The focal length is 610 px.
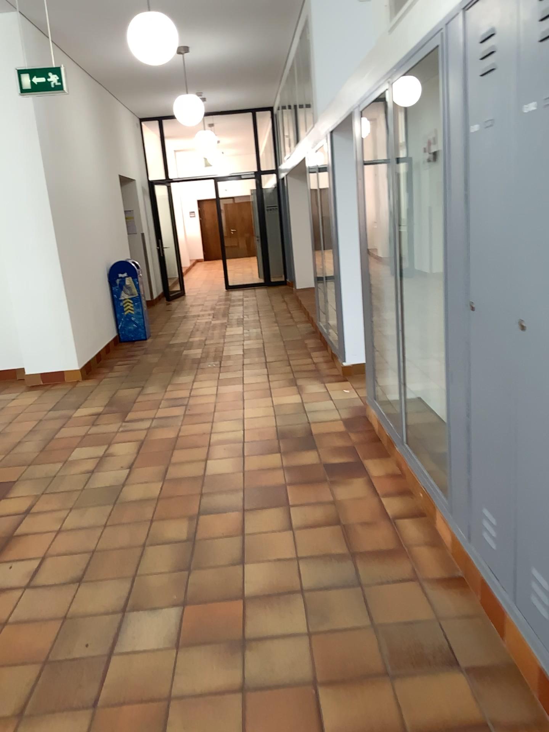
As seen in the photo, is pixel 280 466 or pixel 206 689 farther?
pixel 280 466

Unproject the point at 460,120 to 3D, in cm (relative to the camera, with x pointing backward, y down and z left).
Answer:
(-213, -83, -65)

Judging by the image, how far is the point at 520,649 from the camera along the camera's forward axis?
2004mm

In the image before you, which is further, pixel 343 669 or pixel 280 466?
pixel 280 466

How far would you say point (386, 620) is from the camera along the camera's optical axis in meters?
2.34

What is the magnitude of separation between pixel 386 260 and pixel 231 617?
8.41 ft

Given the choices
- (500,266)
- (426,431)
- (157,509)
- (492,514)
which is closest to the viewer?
(500,266)

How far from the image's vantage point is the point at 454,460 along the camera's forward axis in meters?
2.60

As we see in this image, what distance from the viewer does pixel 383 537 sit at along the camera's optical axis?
2.92 m

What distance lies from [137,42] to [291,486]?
3610mm

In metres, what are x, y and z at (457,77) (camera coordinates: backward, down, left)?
(-2.12, -0.98, -0.64)

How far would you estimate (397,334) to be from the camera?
4.41 metres

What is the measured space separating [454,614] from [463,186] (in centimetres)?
161

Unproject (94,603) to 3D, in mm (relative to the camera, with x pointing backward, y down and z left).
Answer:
(-2600, 1048, 764)

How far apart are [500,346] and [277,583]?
1401 millimetres

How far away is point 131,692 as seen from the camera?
6.87 feet

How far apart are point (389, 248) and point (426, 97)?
1008 mm

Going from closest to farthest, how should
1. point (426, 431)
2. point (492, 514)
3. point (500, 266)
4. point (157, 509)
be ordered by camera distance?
point (500, 266) < point (492, 514) < point (157, 509) < point (426, 431)

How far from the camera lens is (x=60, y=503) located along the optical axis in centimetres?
358

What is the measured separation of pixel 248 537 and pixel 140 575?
21.8 inches

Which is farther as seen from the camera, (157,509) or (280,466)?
(280,466)

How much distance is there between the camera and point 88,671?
7.22 feet

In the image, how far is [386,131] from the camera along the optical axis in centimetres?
388
